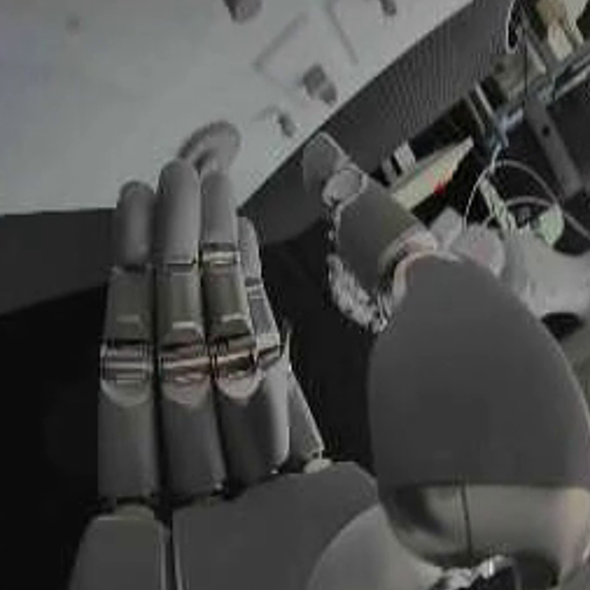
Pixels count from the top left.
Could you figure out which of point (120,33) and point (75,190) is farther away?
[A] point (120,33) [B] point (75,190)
B
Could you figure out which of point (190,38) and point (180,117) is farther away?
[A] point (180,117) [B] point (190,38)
A
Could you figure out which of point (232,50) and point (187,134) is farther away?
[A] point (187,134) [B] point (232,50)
A
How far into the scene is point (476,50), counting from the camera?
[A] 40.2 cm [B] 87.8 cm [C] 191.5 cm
A
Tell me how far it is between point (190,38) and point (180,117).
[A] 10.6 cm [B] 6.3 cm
B
